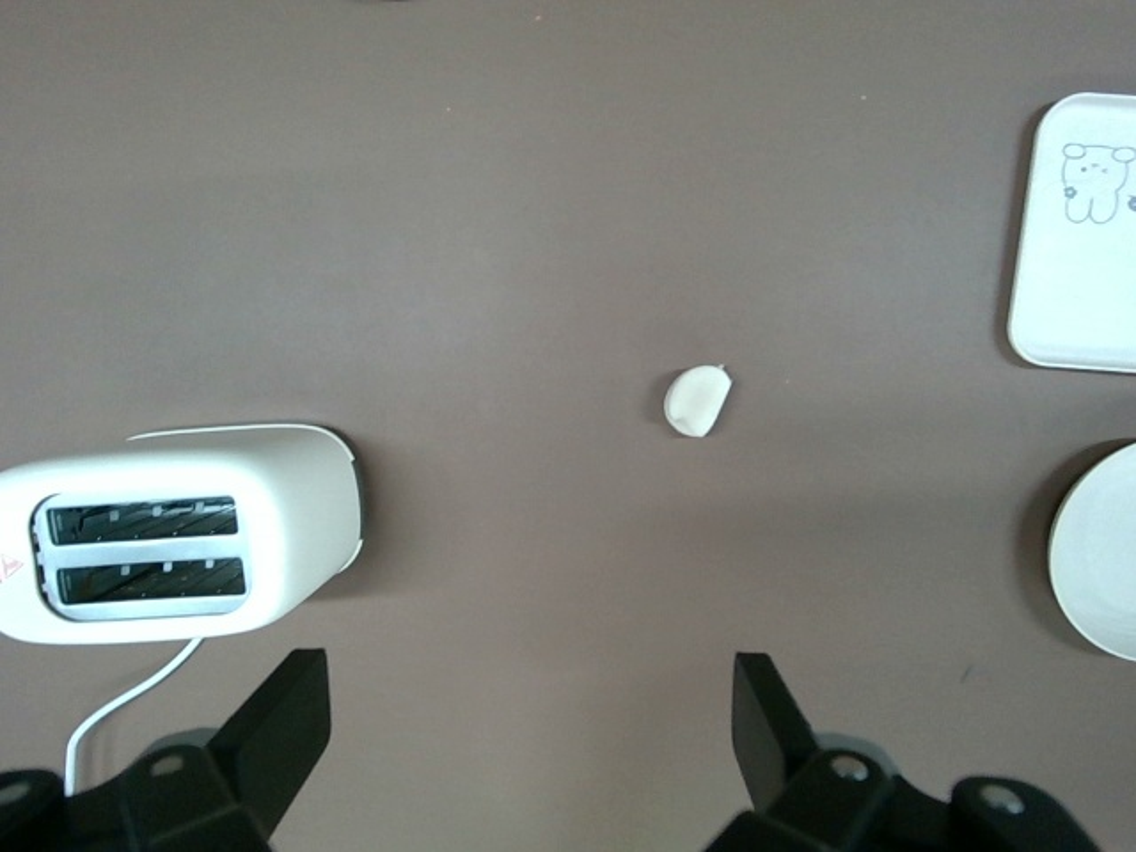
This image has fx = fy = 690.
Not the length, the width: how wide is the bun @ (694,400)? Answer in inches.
1.9in
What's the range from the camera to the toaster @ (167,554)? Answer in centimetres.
48.9cm
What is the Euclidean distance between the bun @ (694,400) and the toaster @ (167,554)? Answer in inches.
16.6in
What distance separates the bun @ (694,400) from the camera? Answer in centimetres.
58.5cm
